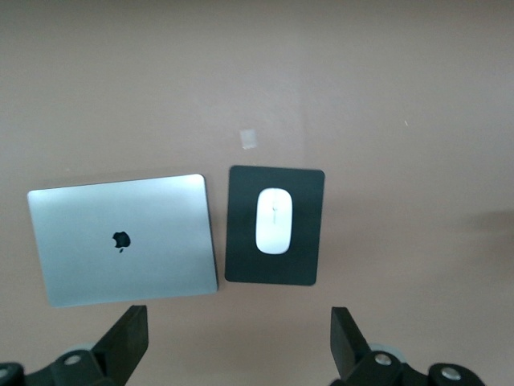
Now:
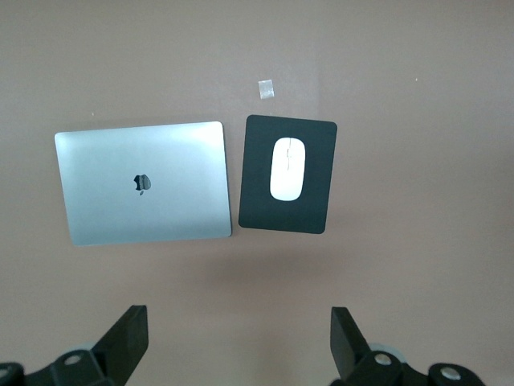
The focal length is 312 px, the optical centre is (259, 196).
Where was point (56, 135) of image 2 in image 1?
[29, 193]
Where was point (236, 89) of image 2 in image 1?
[217, 140]
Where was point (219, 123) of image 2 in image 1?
[200, 176]
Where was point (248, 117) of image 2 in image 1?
[231, 168]
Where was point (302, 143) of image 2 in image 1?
[288, 194]
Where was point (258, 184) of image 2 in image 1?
[243, 237]
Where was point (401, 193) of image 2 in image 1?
[396, 241]
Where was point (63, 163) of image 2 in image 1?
[37, 222]
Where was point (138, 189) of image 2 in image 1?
[117, 246]
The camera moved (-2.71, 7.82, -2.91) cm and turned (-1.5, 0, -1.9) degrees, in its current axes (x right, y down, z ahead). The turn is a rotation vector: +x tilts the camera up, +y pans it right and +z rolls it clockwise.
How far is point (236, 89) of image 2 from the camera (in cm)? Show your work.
In image 1: (217, 140)
Lens distortion: small
With the camera's turn undone = (217, 140) rotated by (1.5, 0, 1.9) degrees = (219, 130)
Parallax in y = 130 − 89 = 41 px
Pixels from centre = 130 − 196 = -66 px
Depth = (focal length × move down − pixels from centre × move ahead) ÷ parallax = (312 × 7.82 − (-66) × (-2.91)) ÷ 41 = (2439.84 − 192.06) ÷ 41 = 2247.78 ÷ 41 = 54.8 cm
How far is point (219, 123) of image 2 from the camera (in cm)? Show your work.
In image 1: (200, 176)
Lens distortion: small
With the camera's turn undone = (200, 176) rotated by (1.5, 0, 1.9) degrees = (201, 166)
Parallax in y = 166 − 123 = 43 px
Pixels from centre = 166 − 196 = -30 px
Depth = (focal length × move down − pixels from centre × move ahead) ÷ parallax = (312 × 7.82 − (-30) × (-2.91)) ÷ 43 = (2439.84 − 87.3) ÷ 43 = 2352.54 ÷ 43 = 54.7 cm
